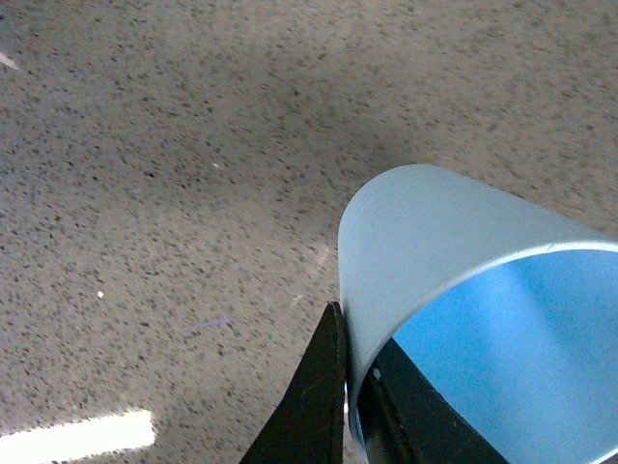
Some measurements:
Prompt: What's the depth to the point at [524, 63]? Give it in cm.
Response: 19.4

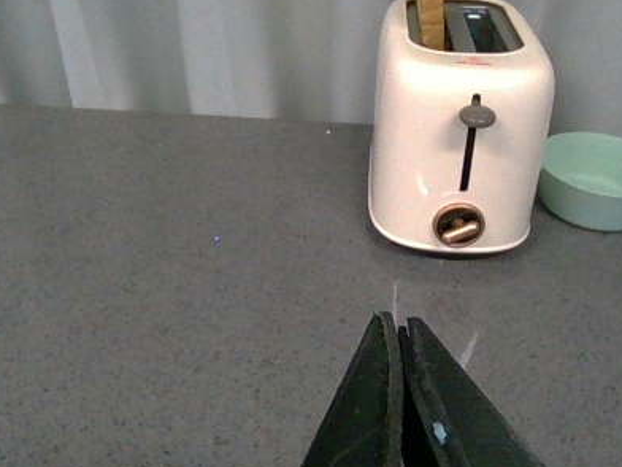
Prompt: What's the depth to the point at [173, 267]? Give it in cm.
Response: 51.3

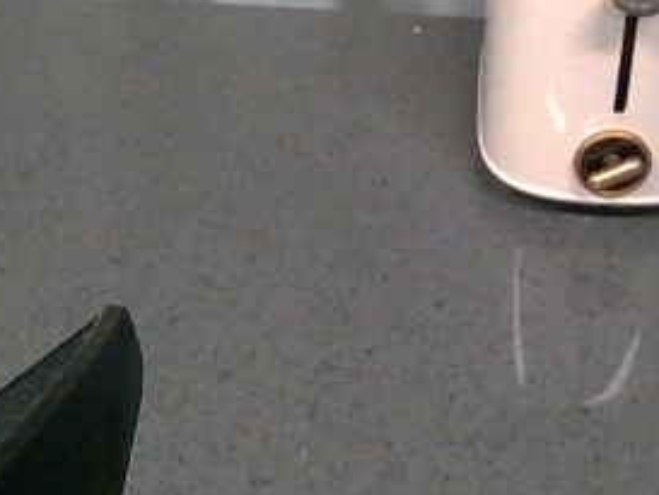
Prompt: What's the depth to the point at [657, 131]? Give it in cm.
Response: 47.1

